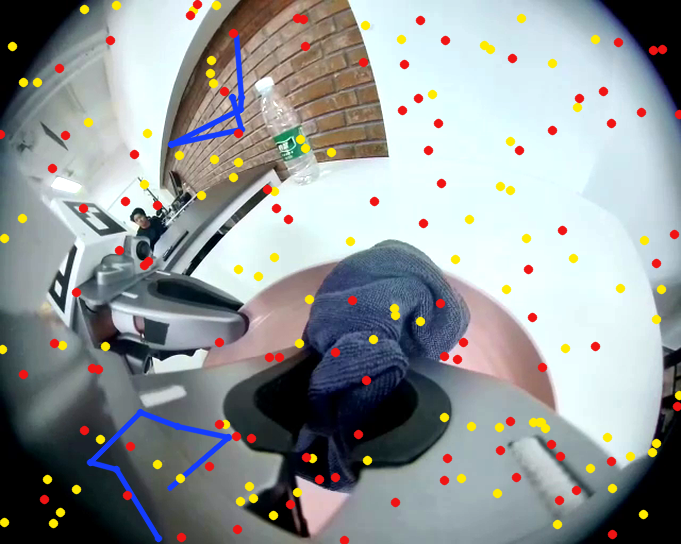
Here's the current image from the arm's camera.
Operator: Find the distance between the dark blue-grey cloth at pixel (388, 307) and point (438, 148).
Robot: 13.5 inches
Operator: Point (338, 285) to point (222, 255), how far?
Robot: 11.2 inches
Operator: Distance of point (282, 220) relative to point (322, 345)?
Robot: 9.8 inches
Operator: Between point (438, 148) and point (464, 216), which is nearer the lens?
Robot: Point (464, 216)
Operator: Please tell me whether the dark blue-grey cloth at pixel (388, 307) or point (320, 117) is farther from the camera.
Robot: Point (320, 117)
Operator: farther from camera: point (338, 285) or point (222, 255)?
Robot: Point (222, 255)
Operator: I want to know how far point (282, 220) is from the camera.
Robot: 10.8 inches
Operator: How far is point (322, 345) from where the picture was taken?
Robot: 3.2 inches
